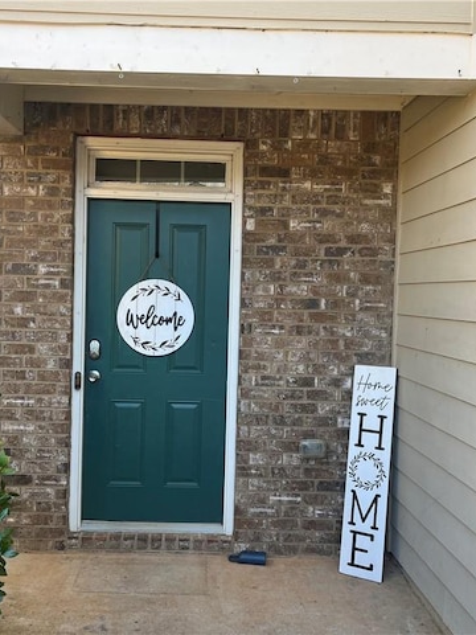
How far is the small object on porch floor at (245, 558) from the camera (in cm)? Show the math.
Endpoints: (228, 556), (267, 559)
True span: about 22.7 cm
Apparent span = sqrt((267 - 228)^2 + (559 - 556)^2) = 39 px
Focal length: about 580 px
Distance = focal length * true span / apparent span = 580 * 22.7 / 39 = 337.6 cm
